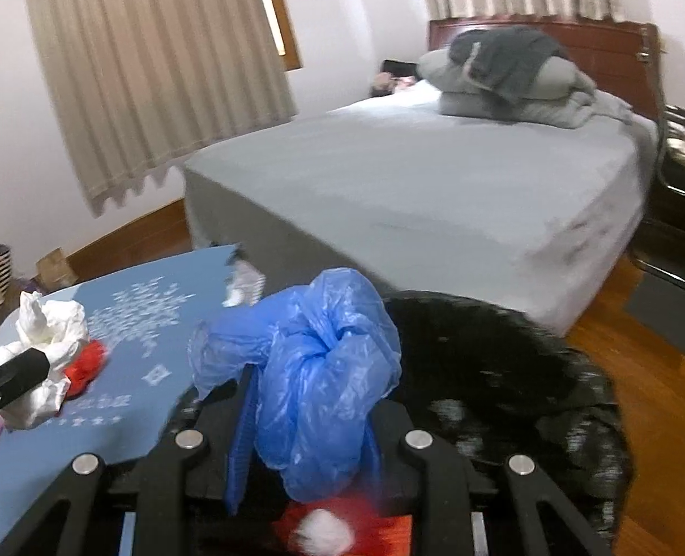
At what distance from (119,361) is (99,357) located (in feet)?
0.086

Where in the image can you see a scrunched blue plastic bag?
[315, 367]

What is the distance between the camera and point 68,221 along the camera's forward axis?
1680 mm

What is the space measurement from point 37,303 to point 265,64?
2.385m

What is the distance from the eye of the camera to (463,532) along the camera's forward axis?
0.158 ft

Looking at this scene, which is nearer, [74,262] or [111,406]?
[111,406]

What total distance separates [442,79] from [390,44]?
1.605 metres

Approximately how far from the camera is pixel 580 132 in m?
0.957

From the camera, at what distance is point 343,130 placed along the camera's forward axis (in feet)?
4.265

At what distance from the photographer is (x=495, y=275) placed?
0.446m

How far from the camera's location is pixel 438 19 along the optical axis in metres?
1.993

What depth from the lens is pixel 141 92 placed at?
161.7cm

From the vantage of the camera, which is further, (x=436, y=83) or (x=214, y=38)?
(x=214, y=38)

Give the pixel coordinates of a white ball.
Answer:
(323,534)

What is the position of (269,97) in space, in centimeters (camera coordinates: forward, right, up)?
(210.2, -47.0, 124.2)

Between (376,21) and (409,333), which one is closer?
(409,333)

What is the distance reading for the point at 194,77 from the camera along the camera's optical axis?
1.766 metres

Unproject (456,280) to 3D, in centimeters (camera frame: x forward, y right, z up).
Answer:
(44.9, 15.3, -0.3)

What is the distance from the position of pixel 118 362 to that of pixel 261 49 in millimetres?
2306

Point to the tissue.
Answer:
(46, 339)
